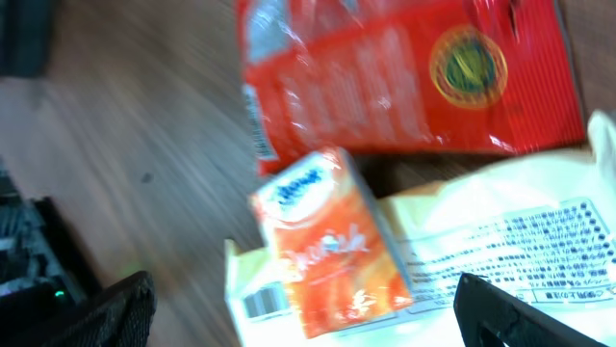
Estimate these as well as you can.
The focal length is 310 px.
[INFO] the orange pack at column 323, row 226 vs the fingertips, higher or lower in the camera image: higher
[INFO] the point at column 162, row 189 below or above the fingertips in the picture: above
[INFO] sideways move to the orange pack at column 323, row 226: right 0.8 centimeters
